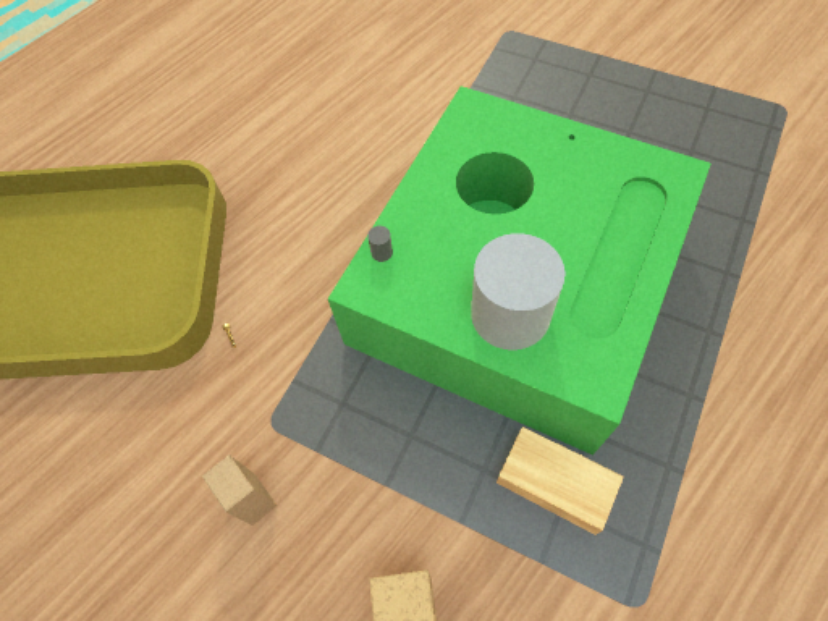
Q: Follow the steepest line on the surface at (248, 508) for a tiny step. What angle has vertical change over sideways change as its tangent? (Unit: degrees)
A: 90
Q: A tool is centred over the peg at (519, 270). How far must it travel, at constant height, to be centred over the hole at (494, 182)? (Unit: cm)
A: 10.1
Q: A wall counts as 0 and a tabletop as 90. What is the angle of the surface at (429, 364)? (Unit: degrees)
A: 0
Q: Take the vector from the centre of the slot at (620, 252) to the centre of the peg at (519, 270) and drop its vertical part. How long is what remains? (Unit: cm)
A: 8.3
